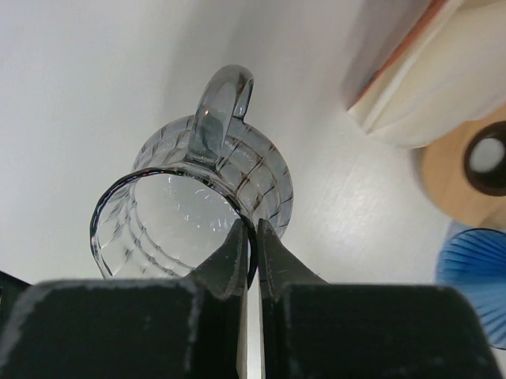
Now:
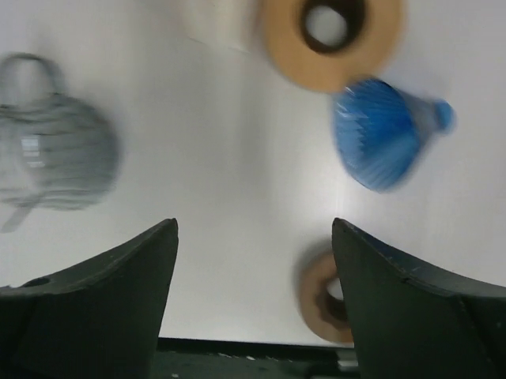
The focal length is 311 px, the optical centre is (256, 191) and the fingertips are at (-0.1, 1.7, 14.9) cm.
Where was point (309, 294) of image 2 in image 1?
out of view
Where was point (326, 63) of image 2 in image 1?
[473, 197]
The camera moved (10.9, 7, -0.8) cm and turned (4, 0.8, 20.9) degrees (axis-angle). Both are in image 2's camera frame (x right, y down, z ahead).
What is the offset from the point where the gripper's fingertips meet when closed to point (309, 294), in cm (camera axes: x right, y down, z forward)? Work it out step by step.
In image 1: out of view, so can't triangulate
Depth by eye ≈ 30.8 cm
Right of the camera = (x − centre x) × depth / focal length = (309 − 256) × 30.8 / 311 = 5.2 cm
Down from the camera = (y − centre y) × depth / focal length = (294 − 191) × 30.8 / 311 = 10.2 cm
From the fingertips = (right, down, depth) − fingertips = (5.2, 10.2, 30.8) − (-0.1, 1.7, 14.9) = (5.3, 8.5, 15.9) cm
If I closed now, would that point be between the fingertips? no
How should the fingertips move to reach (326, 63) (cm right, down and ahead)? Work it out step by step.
In image 1: (473, 197)
Lens distortion: small
With the camera's turn undone = (473, 197) rotated by (-4, -0.8, -20.9) degrees = (458, 142)
Disparity in x = 458 − 326 = 132 px
Pixels from centre = 458 − 256 = 202 px
Depth = (focal length × move right − pixels from centre × move ahead) / disparity = (311 × 10.9 − 202 × (-0.8)) / 132 = (3389.9 − (-161.6)) / 132 = 3551.5 / 132 = 26.9 cm
Right of the camera = (x − centre x) × depth / focal length = (326 − 256) × 26.9 / 311 = 6.1 cm
Down from the camera = (y − centre y) × depth / focal length = (63 − 191) × 26.9 / 311 = -11.1 cm
From the fingertips = (right, down, depth) − fingertips = (6.1, -11.1, 26.9) − (-0.1, 1.7, 14.9) = (6.2, -12.8, 12.0) cm
If I closed now, would that point be between the fingertips? no
